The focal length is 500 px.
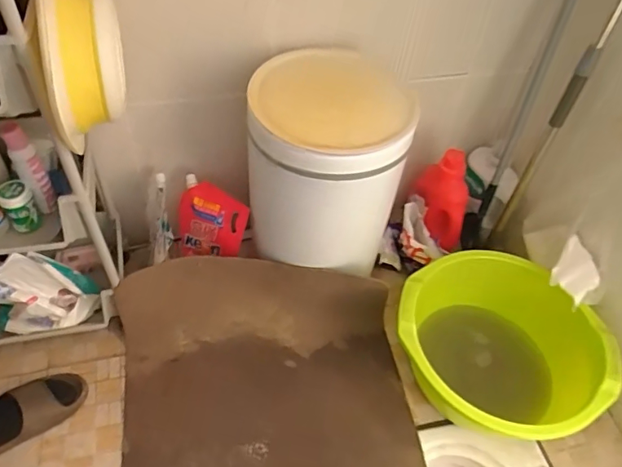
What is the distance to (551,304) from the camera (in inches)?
37.98

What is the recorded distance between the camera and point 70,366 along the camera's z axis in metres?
0.988

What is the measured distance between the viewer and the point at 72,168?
700 millimetres

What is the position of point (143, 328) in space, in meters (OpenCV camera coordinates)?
(-0.329, 0.187, 0.978)

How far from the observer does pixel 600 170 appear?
2.796ft

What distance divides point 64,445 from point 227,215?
1.690 feet

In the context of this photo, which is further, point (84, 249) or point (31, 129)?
point (84, 249)

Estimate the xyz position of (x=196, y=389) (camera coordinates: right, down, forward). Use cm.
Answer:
(-22.8, 30.9, 98.9)

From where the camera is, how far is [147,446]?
92.8cm

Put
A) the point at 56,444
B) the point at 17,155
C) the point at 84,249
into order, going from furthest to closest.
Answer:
1. the point at 84,249
2. the point at 56,444
3. the point at 17,155

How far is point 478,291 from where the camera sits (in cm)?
103.3

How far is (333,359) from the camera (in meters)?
1.061

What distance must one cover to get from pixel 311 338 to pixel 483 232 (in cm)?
44.3

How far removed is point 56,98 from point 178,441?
652mm

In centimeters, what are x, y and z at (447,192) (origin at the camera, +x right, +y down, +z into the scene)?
(28.2, -8.5, 104.9)

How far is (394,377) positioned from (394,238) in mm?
301

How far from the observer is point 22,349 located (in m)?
0.986

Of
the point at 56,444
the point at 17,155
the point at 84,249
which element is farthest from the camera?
the point at 84,249

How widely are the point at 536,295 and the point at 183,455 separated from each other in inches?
28.89

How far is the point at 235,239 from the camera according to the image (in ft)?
3.390

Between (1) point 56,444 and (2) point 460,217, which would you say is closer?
(1) point 56,444

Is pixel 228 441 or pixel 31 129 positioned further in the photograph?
pixel 228 441

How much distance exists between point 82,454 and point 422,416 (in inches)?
25.41
